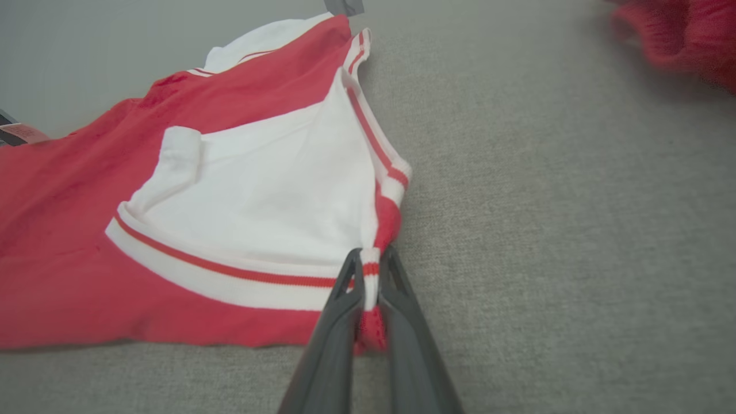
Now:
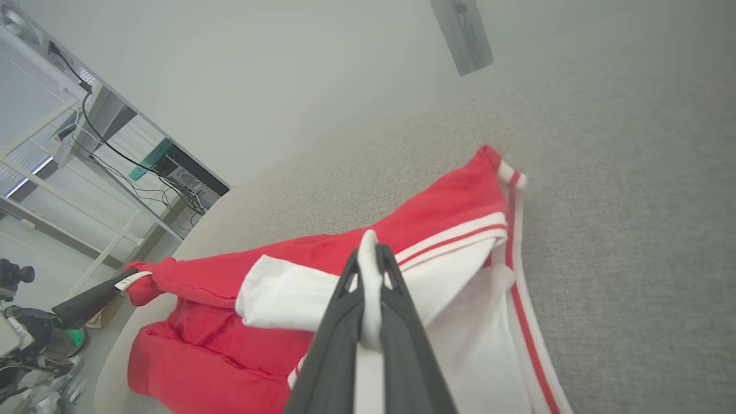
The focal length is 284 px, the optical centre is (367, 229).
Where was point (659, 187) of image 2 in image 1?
[485, 68]
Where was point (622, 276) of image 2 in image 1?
[455, 133]
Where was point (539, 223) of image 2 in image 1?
[388, 104]
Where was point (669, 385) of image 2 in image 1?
[493, 205]
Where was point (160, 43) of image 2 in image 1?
out of view
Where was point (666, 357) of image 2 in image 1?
[490, 185]
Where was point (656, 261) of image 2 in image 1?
[482, 118]
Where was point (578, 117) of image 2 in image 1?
[426, 27]
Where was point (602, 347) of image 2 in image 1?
[438, 189]
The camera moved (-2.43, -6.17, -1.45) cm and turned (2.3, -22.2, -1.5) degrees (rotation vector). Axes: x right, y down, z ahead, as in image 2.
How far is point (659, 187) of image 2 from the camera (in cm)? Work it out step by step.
Same point in image 1: (485, 68)
Lens distortion: too large to triangulate
Estimated depth ≈ 14.0 cm
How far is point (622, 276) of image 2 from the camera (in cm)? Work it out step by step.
Same point in image 1: (455, 133)
Lens distortion: small
Without the rotation = (455, 133) rotated by (-2.3, 22.2, 1.5) degrees = (601, 129)
Shift in y = 129 - 276 = -147 px
Pixels from centre = 129 - 229 = -100 px
Depth = (focal length · move down - pixels from centre · move ahead) / shift = (284 · (-6.17) - (-100) · (-1.45)) / (-147) = (-1752.28 - 145) / (-147) = -1897.28 / (-147) = 12.9 cm
